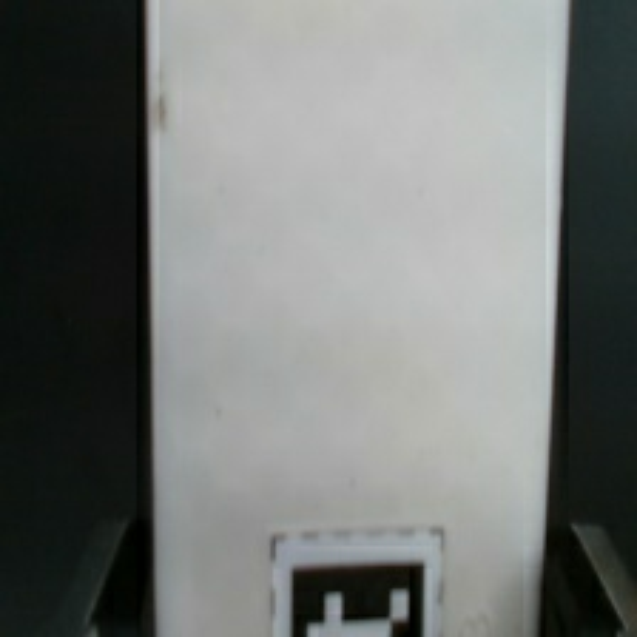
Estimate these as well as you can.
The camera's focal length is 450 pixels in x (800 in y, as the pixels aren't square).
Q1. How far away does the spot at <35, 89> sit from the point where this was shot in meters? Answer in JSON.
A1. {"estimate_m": 0.220}

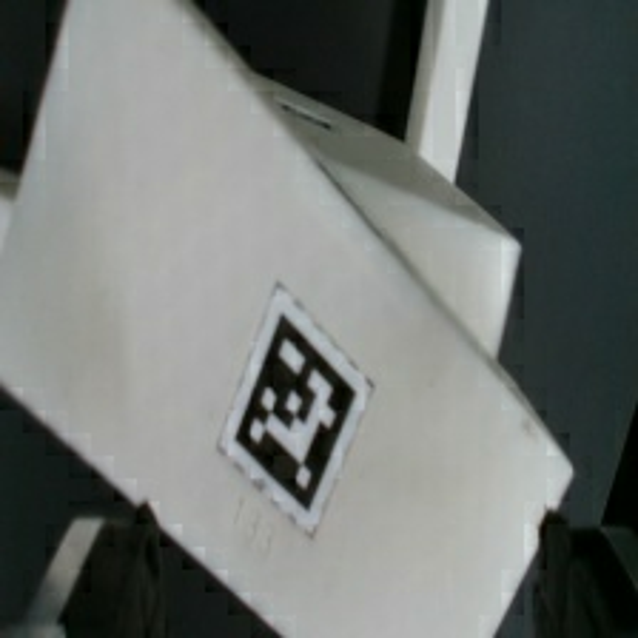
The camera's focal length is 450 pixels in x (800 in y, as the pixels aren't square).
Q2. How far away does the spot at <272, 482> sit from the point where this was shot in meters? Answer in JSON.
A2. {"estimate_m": 0.103}

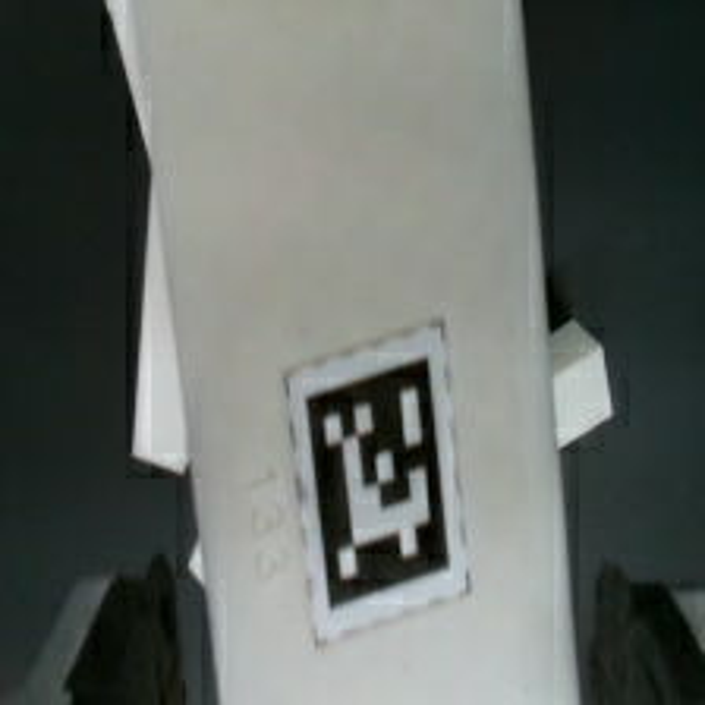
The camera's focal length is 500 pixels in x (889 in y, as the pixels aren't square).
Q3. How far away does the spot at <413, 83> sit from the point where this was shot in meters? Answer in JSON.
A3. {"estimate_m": 0.077}

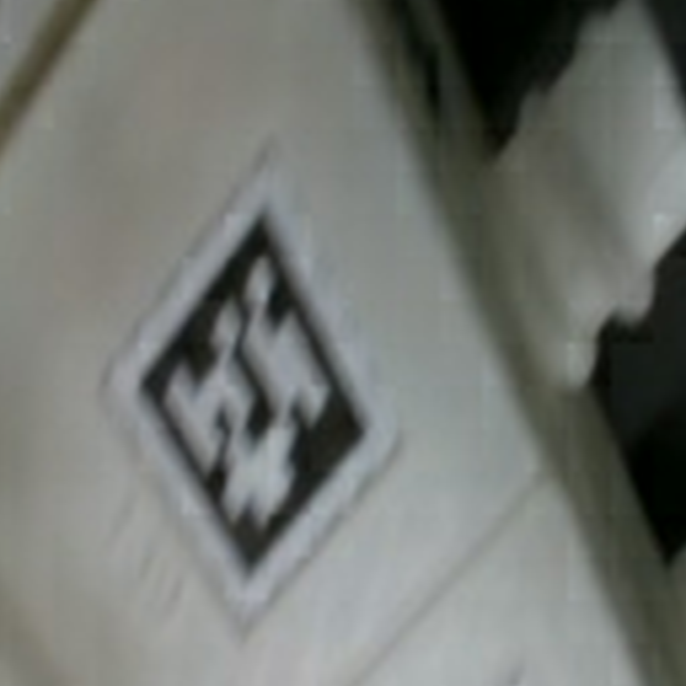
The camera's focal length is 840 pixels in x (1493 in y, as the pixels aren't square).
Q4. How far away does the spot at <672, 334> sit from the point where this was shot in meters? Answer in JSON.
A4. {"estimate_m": 0.157}

